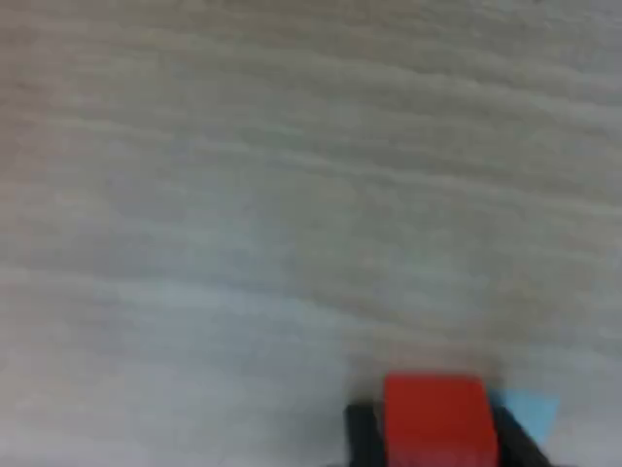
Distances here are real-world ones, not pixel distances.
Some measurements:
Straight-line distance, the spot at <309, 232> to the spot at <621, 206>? approx. 0.067 m
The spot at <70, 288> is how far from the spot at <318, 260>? approx. 0.064 m
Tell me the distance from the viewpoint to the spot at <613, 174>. approx. 0.125 m
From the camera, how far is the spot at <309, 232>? approx. 0.138 m
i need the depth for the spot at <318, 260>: approx. 0.141 m
